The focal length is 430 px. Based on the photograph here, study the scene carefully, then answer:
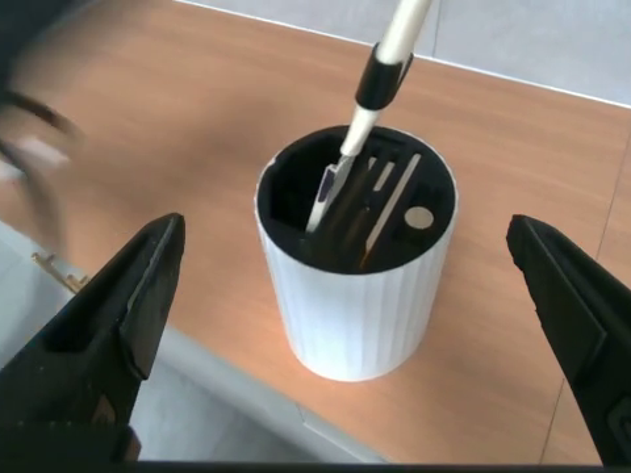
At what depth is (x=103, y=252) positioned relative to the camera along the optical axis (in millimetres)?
556

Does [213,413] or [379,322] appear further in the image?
[213,413]

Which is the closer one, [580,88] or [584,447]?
[584,447]

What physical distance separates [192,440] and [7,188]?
823mm

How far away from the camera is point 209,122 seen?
70.7 cm

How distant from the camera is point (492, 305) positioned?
0.453 m

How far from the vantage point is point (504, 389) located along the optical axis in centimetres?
40.0

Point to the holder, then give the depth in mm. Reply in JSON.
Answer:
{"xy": [359, 309], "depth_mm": 305}

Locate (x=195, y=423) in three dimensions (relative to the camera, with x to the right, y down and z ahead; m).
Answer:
(-0.337, 0.524, 1.189)

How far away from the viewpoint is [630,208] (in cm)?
51.3

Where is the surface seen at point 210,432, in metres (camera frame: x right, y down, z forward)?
(-0.288, 0.541, 1.169)

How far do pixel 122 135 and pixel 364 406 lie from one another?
1.909ft

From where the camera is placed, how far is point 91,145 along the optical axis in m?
0.705

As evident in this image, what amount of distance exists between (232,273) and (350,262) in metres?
0.259

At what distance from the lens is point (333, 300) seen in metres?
0.302

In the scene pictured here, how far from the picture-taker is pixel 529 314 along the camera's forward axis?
17.42 inches

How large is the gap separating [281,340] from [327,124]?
0.361 m

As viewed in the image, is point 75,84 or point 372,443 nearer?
point 372,443
